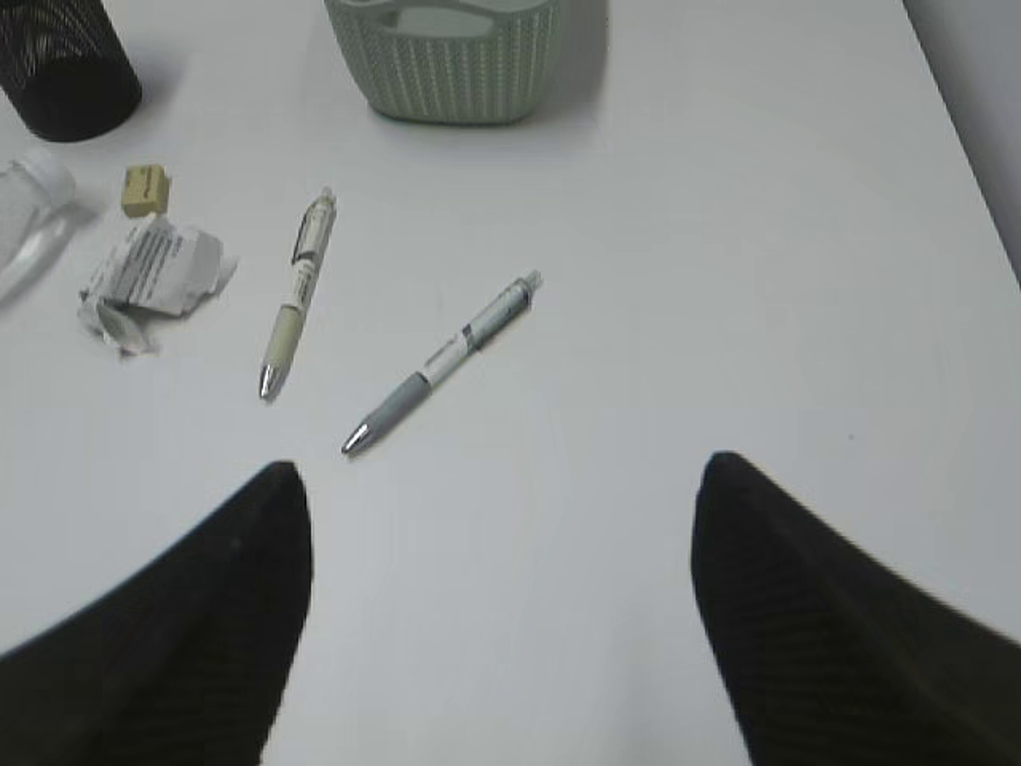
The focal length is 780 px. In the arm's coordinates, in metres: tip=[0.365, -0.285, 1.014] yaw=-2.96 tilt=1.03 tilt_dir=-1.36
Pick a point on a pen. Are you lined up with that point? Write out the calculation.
Pen: at (512, 302)
Going straight down, the gripper lands at: (525, 748)
Error right in the picture ≈ 0.001 m
Error up in the picture ≈ 0.213 m
Picture right, in the arm's axes = (cos(yaw), sin(yaw)) = (cos(-2.96), sin(-2.96)) = (-0.984, -0.181)
Picture up, in the arm's axes = (-sin(yaw), cos(yaw)) = (0.181, -0.984)
Move = error right · picture right + error up · picture up = 0.001 · (-0.984, -0.181) + 0.213 · (0.181, -0.984) = (0.038, -0.210) m
New position = tip + move = (0.365, -0.285) + (0.038, -0.210) = (0.403, -0.495) m
Distance to move = √(0.038² + (-0.210)²) = 0.213 m
Lined up (within 0.02 m)? 0.213 ≥ 0.02, so no
